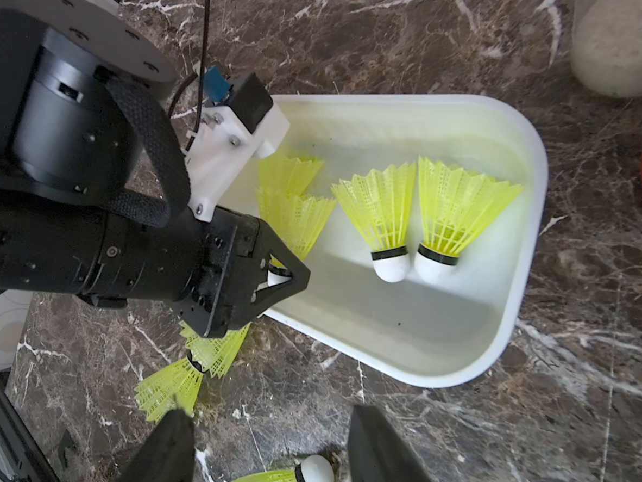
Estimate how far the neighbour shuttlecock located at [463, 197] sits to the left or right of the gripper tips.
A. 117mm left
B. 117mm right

B. 117mm right

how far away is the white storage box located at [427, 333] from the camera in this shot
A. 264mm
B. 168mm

A. 264mm

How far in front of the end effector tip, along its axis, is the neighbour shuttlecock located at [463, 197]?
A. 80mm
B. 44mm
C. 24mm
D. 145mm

D. 145mm

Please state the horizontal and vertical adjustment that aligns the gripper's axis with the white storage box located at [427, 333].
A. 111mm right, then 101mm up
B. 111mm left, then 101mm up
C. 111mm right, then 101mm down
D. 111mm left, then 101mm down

C. 111mm right, then 101mm down

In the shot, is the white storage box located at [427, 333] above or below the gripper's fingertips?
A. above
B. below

A. above

